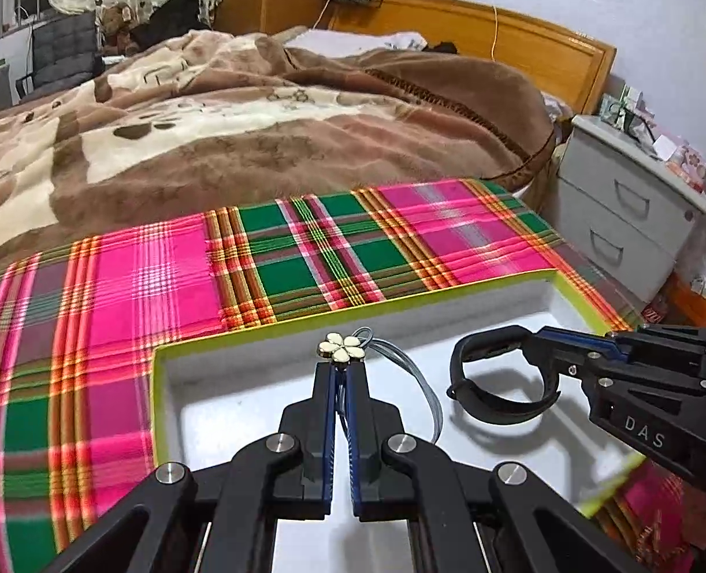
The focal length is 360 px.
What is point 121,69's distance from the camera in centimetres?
85.4

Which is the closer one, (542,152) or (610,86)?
(542,152)

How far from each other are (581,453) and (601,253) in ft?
2.520

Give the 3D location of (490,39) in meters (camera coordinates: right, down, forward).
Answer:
(0.531, -0.931, 1.033)

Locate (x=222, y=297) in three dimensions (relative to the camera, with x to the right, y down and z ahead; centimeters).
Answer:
(-8.8, 0.7, 22.8)

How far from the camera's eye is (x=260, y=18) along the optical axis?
1391 mm

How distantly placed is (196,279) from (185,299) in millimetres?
20

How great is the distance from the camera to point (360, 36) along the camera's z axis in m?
1.261

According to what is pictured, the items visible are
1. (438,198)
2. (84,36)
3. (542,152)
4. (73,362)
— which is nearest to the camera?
(73,362)

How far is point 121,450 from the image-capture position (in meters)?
0.140

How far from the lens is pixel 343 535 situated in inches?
5.20

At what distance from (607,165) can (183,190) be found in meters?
0.870

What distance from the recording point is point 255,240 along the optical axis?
10.81 inches

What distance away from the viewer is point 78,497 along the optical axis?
114 mm

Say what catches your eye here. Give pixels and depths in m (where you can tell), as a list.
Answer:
- brown blanket (232, 125): 0.579 m
- cream flower charm (343, 345): 0.129 m
- black watch band (495, 402)
- plaid cloth (116, 293): 0.214 m

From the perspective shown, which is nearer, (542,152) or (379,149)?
(379,149)

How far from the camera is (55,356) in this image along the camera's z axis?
167 mm

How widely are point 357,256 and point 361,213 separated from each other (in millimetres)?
64
